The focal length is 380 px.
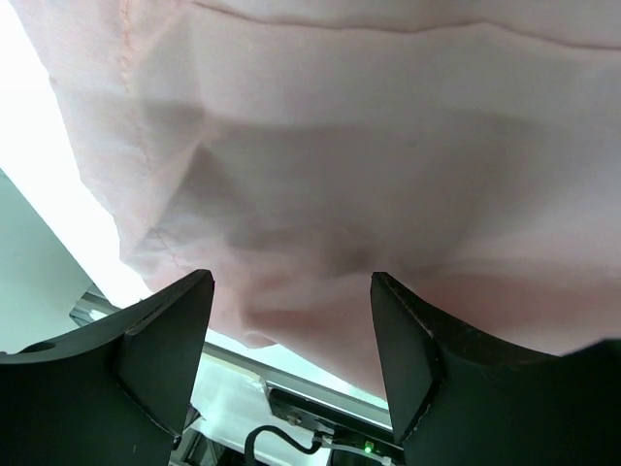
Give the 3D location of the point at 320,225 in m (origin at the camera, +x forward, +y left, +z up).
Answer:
(0.145, -0.007, 0.004)

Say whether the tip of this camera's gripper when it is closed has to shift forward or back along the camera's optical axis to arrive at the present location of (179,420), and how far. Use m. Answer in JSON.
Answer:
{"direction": "back", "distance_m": 0.035}

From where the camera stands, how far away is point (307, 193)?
135 mm

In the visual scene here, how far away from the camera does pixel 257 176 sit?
13.5cm

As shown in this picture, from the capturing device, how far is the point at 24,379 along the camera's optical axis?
0.053 meters

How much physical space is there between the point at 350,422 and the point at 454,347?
30.1 cm

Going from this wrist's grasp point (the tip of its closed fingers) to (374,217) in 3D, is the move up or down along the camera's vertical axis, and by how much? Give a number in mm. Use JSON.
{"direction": "up", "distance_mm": 23}

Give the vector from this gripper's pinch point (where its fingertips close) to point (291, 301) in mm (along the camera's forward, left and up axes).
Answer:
(29, 0, -14)

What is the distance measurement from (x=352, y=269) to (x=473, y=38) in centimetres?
9.5

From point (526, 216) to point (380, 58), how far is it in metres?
0.063

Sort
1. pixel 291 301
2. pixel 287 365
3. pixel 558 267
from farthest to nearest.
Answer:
1. pixel 287 365
2. pixel 291 301
3. pixel 558 267

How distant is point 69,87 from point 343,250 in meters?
0.120

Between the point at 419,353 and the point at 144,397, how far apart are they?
0.216ft

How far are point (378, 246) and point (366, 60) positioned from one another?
6.8cm

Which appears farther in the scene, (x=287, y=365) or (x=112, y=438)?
(x=287, y=365)

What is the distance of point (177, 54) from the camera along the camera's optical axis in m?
0.116

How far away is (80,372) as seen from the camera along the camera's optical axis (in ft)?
0.214

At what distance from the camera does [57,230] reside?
0.263 metres

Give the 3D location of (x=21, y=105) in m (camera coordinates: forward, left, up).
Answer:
(0.167, 0.125, 0.058)

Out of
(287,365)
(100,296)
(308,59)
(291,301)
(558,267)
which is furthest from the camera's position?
(100,296)

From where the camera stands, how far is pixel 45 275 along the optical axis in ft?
1.182

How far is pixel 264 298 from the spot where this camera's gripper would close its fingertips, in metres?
0.039

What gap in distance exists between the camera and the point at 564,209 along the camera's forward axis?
0.106 meters

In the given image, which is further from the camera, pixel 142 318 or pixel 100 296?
pixel 100 296

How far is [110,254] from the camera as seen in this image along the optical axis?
0.261 meters

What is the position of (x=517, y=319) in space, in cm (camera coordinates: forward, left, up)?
(14.2, -8.1, -3.1)
